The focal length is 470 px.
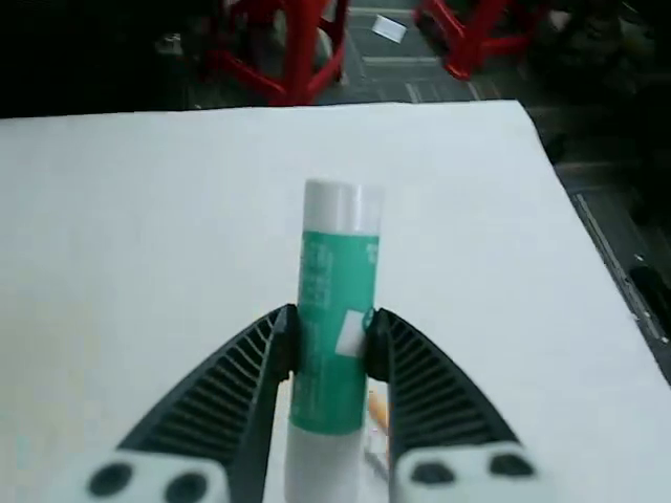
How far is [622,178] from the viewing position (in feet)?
5.27

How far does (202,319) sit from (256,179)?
0.13 metres

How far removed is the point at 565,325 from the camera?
45.2cm

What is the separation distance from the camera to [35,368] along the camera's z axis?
0.32m

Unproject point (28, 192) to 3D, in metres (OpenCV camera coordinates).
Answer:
(-0.242, -0.046, 0.362)

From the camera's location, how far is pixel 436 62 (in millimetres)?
1693

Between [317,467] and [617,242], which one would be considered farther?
[617,242]

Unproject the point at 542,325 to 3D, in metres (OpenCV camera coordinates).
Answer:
(0.184, 0.069, 0.443)

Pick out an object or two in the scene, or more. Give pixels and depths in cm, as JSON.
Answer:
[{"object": "glue stick", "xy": [336, 263], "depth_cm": 13.1}, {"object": "white table", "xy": [127, 210], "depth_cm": 37.7}]

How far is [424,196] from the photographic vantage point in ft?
1.53

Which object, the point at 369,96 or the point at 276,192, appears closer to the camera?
the point at 276,192

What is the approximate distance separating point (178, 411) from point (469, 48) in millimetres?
1658

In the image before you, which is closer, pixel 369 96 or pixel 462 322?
pixel 462 322

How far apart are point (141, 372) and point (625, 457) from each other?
405 millimetres

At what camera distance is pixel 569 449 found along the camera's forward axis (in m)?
0.40

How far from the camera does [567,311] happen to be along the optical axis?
18.08 inches

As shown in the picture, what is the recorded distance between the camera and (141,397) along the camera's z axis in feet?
1.07
